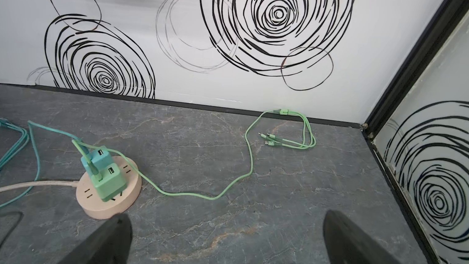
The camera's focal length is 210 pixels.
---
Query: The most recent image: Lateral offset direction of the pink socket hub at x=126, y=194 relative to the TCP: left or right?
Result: Left
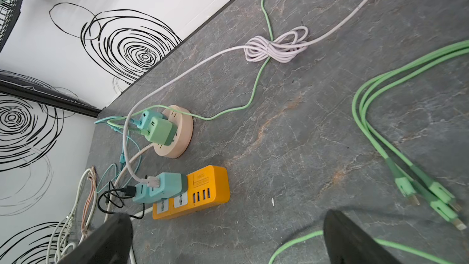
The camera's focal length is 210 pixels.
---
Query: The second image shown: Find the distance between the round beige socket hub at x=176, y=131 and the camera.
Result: Around 39.9 centimeters
